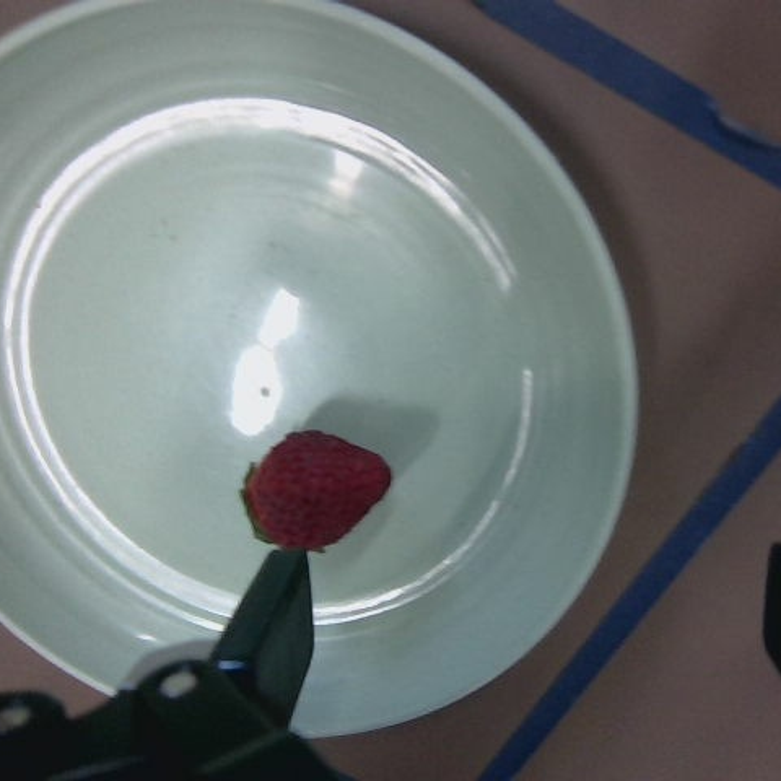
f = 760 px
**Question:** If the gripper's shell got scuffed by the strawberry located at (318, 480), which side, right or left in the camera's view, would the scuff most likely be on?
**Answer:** left

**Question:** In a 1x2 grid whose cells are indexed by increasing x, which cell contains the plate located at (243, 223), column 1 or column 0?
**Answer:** column 0

